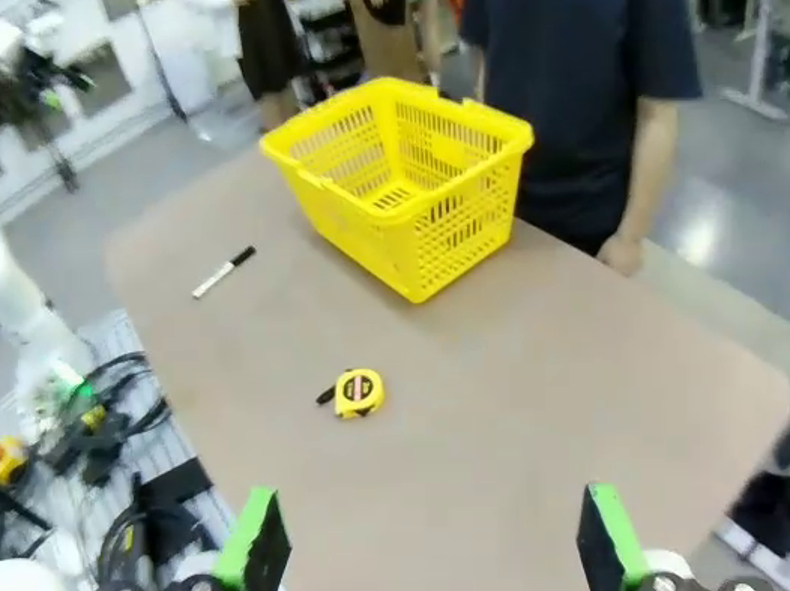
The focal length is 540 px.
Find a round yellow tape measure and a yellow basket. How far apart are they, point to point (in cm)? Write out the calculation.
Round yellow tape measure: pixel (356, 393), depth: about 65.3 cm
Yellow basket: pixel (403, 173), depth: about 94.9 cm
Offset in the image plane: about 36.1 cm
Depth offset = 94.9 - 65.3 = 29.6 cm
Straight-line distance = sqrt(offset in the image plane^2 + depth offset^2) = sqrt(36.1^2 + 29.6^2) = 46.7 cm
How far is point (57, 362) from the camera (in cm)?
89.9
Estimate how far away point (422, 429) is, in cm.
62.5
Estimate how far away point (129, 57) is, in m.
3.328
